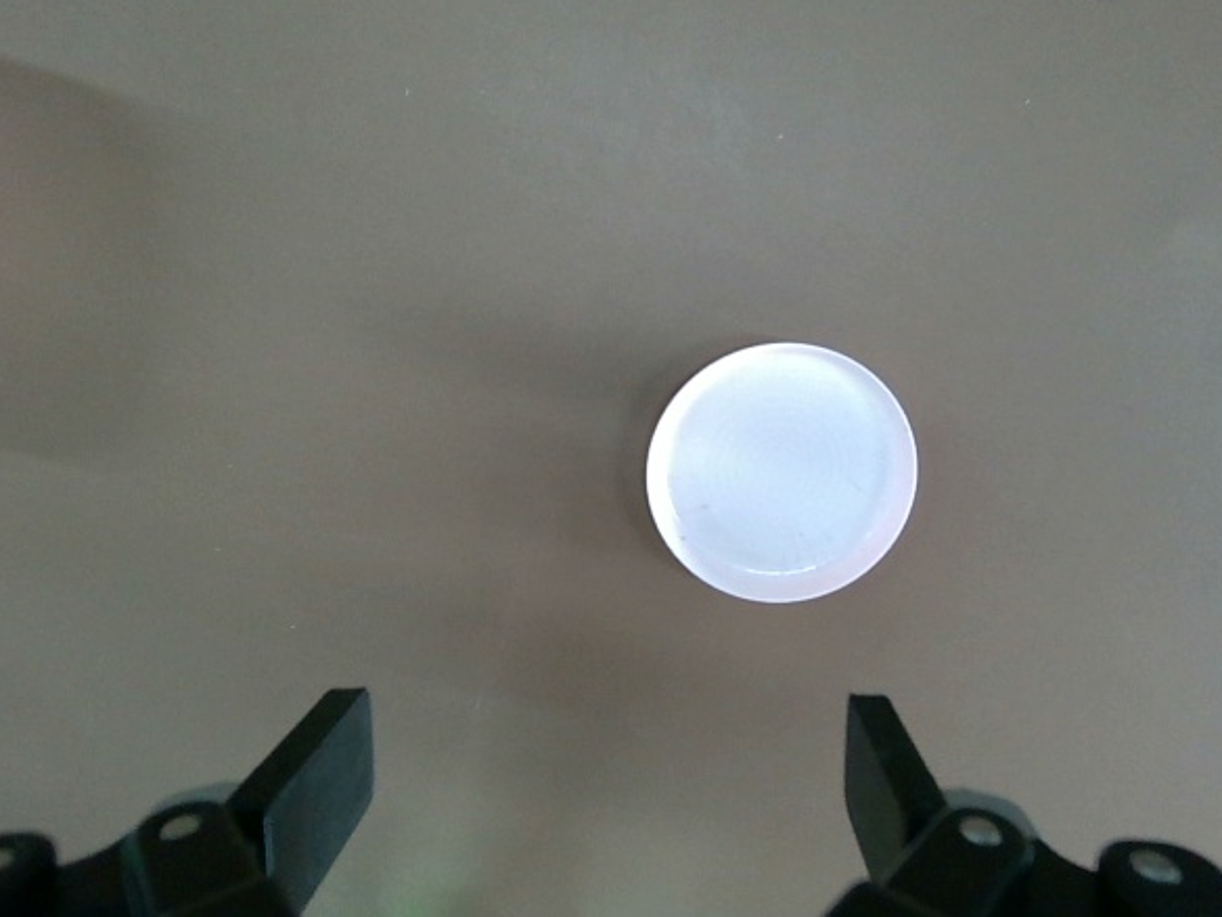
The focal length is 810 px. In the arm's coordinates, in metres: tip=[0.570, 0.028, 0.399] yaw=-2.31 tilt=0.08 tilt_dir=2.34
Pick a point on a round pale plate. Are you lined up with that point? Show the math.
Round pale plate: at (783, 451)
Going straight down, the gripper lands at: (652, 389)
Offset right in the picture ≈ 0.090 m
Offset up in the picture ≈ -0.044 m
Picture right, in the arm's axes = (cos(yaw), sin(yaw)) = (cos(-2.31), sin(-2.31)) = (-0.674, -0.739)
Picture up, in the arm's axes = (-sin(yaw), cos(yaw)) = (0.739, -0.674)
Move = offset right × picture right + offset up × picture up = 0.090 × (-0.674, -0.739) + (-0.044) × (0.739, -0.674) = (-0.093, -0.037) m
Goal = tip + move = (0.570, 0.028) + (-0.093, -0.037) = (0.477, -0.009) m
Distance to move = √((-0.093)² + (-0.037)²) = 0.100 m
Lined up (within 0.02 m)? 0.100 ≥ 0.02, so no
